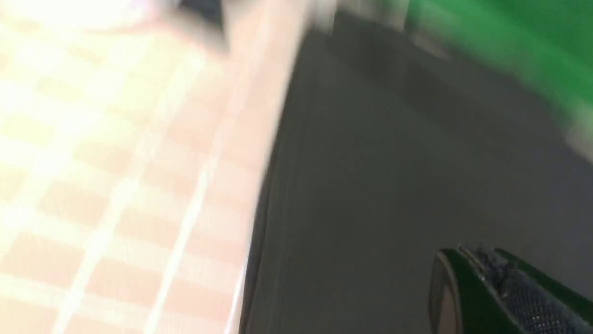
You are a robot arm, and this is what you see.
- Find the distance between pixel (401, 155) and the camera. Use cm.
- 39.5 cm
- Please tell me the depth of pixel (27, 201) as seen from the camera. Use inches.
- 9.9 in
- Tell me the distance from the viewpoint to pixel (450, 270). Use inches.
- 4.0 in
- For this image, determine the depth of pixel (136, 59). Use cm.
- 32.4 cm
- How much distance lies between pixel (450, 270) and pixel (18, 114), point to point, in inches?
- 10.7 in
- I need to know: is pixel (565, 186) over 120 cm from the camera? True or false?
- false
